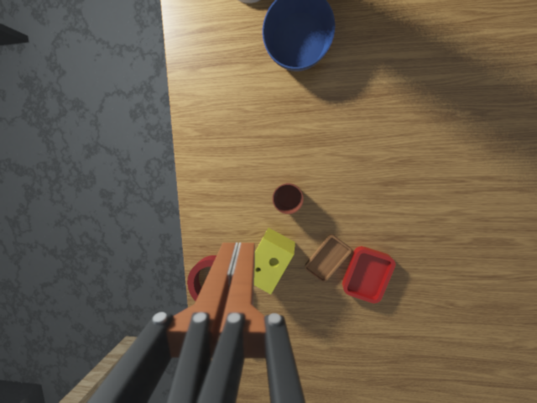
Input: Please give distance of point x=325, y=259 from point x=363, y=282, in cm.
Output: 7.9 cm
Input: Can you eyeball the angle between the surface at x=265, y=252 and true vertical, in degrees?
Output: 90°
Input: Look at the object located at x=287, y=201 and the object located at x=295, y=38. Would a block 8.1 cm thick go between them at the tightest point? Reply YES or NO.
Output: YES
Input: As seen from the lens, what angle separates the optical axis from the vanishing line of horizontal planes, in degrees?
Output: 78°
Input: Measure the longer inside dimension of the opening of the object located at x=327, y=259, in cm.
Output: 7.5 cm
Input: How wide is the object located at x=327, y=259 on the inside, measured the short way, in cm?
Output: 4.1 cm
